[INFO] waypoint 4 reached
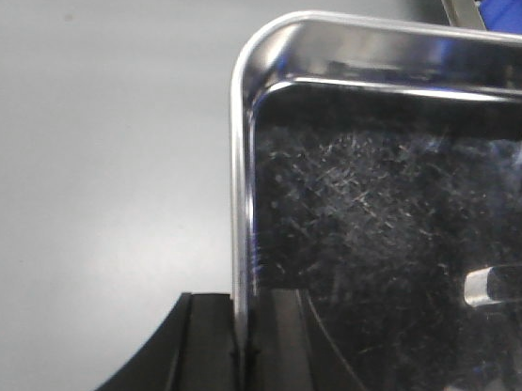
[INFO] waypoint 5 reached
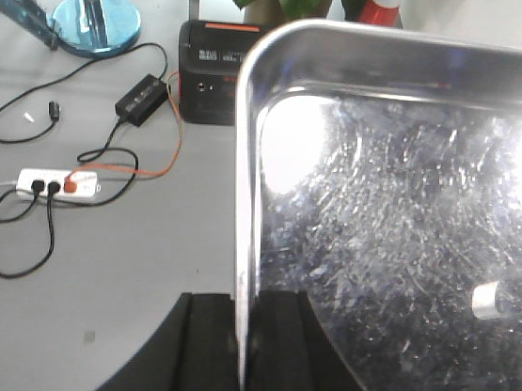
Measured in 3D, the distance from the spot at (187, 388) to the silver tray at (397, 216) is 11.3 cm.
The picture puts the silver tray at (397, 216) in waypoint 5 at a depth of 17.4 cm.
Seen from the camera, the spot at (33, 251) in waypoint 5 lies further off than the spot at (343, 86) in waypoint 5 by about 104.3 cm.
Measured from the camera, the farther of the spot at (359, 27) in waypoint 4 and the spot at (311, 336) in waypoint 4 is the spot at (359, 27) in waypoint 4.
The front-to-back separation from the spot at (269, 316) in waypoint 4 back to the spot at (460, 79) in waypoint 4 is 9.8 cm.
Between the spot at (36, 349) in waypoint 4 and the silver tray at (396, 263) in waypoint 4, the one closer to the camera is the silver tray at (396, 263) in waypoint 4.
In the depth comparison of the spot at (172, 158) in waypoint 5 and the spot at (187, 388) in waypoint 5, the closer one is the spot at (187, 388) in waypoint 5.
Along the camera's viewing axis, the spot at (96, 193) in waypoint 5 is 134.7 cm out.
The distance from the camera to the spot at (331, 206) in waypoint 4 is 17.4 cm.
